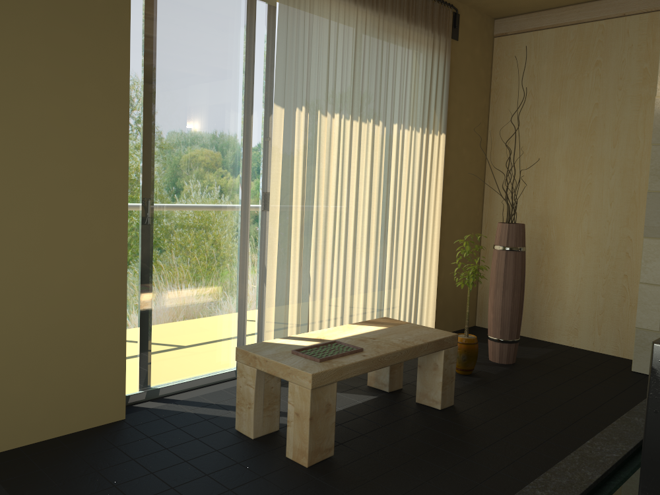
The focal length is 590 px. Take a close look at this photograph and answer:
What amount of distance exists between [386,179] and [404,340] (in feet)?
4.67

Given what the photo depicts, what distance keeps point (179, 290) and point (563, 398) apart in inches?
90.2

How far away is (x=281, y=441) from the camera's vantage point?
269 cm

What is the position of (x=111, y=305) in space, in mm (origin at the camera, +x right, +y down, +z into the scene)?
(-1028, 271, 2755)

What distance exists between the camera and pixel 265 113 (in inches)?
139

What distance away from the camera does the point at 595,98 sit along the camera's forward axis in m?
4.41

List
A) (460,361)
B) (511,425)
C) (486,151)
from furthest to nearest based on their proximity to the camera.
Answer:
1. (486,151)
2. (460,361)
3. (511,425)

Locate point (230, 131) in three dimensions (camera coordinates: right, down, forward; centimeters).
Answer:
(-57, -67, 334)

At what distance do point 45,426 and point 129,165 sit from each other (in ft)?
4.18

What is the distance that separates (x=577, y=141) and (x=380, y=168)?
168 centimetres

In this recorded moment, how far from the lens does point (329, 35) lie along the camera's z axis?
3.53 m

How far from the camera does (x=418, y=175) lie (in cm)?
434

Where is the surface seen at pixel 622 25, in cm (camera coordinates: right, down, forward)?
(214, -163, 426)

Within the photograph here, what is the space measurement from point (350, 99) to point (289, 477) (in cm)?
232

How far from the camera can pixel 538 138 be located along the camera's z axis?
4.74 meters

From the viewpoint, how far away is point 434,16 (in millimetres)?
4285

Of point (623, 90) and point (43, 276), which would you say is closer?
point (43, 276)

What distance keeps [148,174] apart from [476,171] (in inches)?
116

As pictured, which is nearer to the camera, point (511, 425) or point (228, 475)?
point (228, 475)

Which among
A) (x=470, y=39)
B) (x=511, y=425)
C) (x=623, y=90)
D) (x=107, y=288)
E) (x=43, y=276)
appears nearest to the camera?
(x=43, y=276)

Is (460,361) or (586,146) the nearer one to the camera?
(460,361)

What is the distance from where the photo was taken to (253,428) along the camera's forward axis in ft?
8.84

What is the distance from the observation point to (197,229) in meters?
3.25
